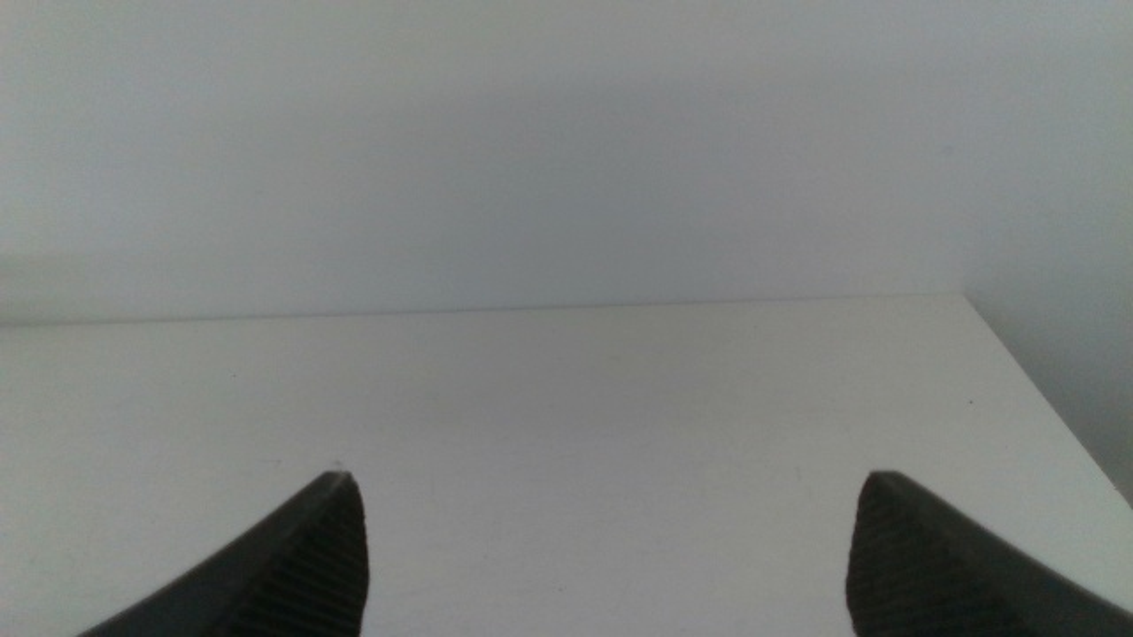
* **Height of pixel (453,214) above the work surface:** 8.7 cm.
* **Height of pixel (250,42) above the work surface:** 22.7 cm.
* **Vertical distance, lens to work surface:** 26.9 cm.
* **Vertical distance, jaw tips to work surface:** 19.0 cm.
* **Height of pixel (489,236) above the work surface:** 6.8 cm.
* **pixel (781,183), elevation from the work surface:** 10.1 cm.
